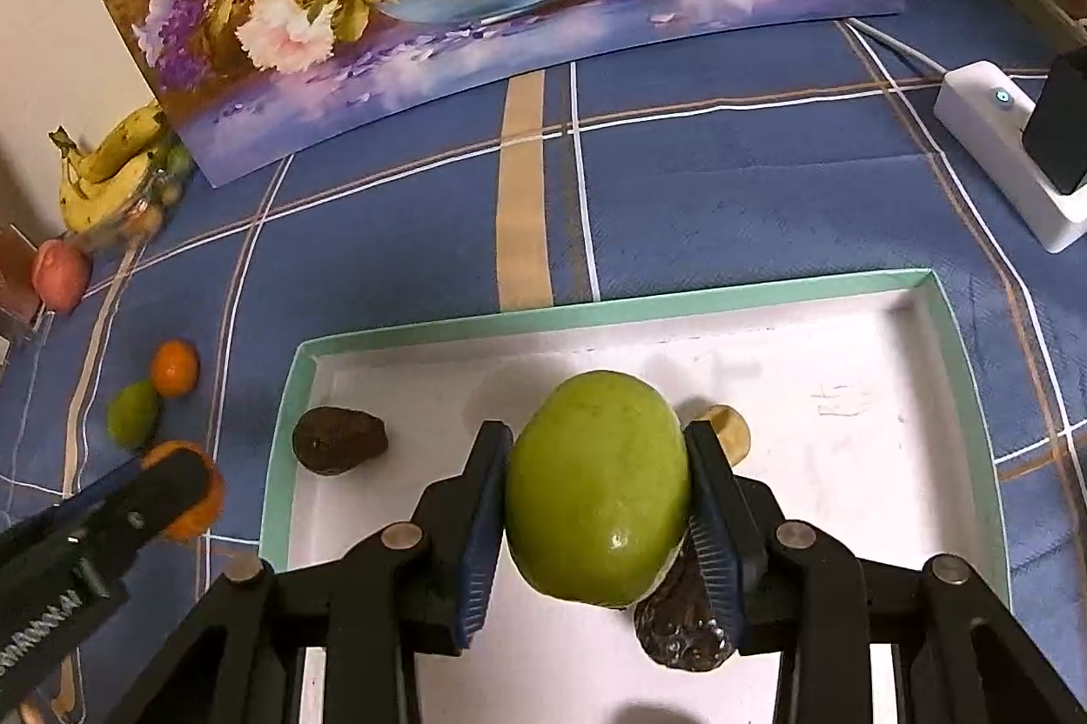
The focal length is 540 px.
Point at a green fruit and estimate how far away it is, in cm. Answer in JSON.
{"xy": [600, 472], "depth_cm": 9.2}
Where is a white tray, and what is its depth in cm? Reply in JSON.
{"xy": [847, 374], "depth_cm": 20.1}
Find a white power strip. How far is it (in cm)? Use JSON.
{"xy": [982, 107], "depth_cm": 22.0}
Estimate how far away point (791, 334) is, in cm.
21.5
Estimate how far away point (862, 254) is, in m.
0.222
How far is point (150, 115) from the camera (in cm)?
33.0
